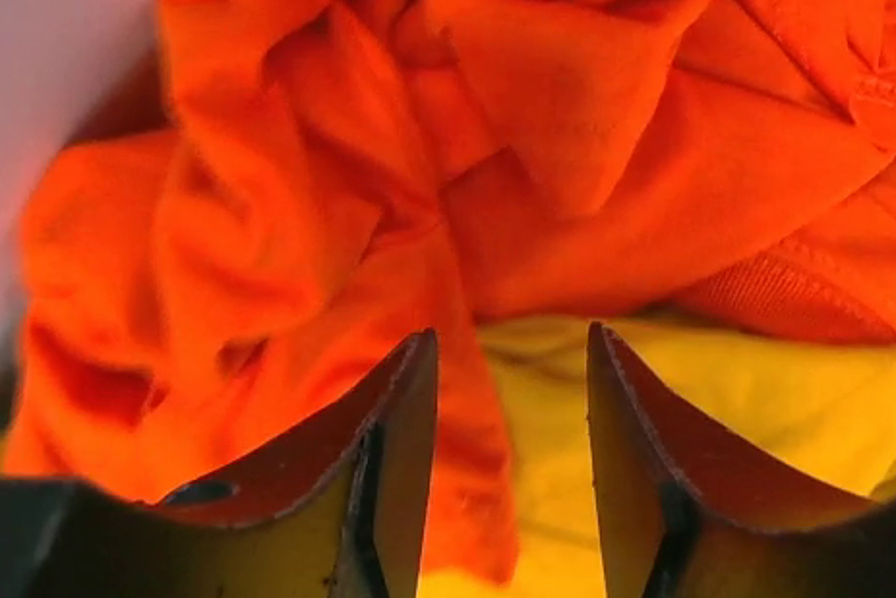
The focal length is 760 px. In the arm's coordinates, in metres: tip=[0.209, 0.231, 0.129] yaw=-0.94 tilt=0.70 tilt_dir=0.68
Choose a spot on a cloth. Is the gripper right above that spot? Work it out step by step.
Cloth: at (728, 53)
Where the gripper would land: (512, 327)
Gap right in the image ≈ 0.049 m
Gap up in the image ≈ 0.058 m
Image right, in the arm's axes = (cos(yaw), sin(yaw)) = (cos(-0.94), sin(-0.94)) = (0.590, -0.808)
Image up, in the arm's axes = (-sin(yaw), cos(yaw)) = (0.808, 0.590)
Move = gap right * image right + gap up * image up = 0.049 * (0.590, -0.808) + 0.058 * (0.808, 0.590) = (0.076, -0.005) m
Target = tip + move = (0.209, 0.231) + (0.076, -0.005) = (0.285, 0.226) m
Distance to move = sqrt(0.076^2 + (-0.005)^2) = 0.076 m
Lined up (within 0.02 m)? 0.076 >= 0.02, so no
